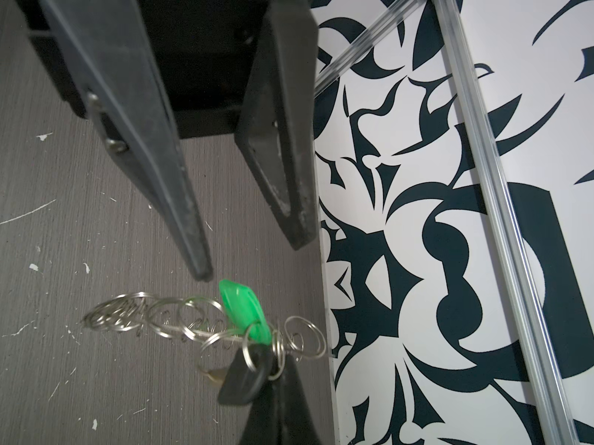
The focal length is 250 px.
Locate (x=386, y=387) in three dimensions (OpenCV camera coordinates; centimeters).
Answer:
(20.0, 34.9, 57.5)

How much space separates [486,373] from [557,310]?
0.146m

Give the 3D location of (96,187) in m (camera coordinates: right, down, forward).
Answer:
(-0.340, -0.056, 0.399)

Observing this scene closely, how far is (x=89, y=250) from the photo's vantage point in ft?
1.235

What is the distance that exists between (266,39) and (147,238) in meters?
0.439

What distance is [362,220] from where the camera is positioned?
2.209 ft

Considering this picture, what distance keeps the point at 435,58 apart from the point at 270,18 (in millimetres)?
636

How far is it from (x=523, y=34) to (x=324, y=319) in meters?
0.665

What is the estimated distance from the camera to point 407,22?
63.4 centimetres

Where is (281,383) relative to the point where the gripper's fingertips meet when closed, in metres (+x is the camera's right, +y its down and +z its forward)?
(0.003, -0.005, -0.017)

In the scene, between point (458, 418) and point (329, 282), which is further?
point (329, 282)

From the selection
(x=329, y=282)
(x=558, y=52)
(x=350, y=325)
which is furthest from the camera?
(x=329, y=282)

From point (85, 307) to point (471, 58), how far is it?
31.50 inches

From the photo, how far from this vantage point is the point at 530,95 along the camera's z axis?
448 millimetres

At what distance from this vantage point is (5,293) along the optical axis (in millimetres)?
307

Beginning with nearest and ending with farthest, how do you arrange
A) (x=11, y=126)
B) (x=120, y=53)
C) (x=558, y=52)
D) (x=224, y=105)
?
(x=120, y=53) < (x=224, y=105) < (x=11, y=126) < (x=558, y=52)

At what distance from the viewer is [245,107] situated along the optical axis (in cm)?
12.1

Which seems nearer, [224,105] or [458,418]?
[224,105]

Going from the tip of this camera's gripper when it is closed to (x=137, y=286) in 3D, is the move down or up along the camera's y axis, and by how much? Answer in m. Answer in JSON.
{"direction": "down", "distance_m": 0.052}

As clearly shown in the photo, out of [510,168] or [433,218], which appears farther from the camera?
[433,218]

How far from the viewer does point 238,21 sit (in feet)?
0.297

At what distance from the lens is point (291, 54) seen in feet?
0.301

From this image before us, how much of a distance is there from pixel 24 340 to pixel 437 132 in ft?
2.571

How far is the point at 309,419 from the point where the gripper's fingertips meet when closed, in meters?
0.030

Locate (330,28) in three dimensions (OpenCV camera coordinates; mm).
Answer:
(85, -484, 677)

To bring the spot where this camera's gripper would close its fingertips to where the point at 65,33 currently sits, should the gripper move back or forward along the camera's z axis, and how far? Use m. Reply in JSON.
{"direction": "back", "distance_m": 0.033}

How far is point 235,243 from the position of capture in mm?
547
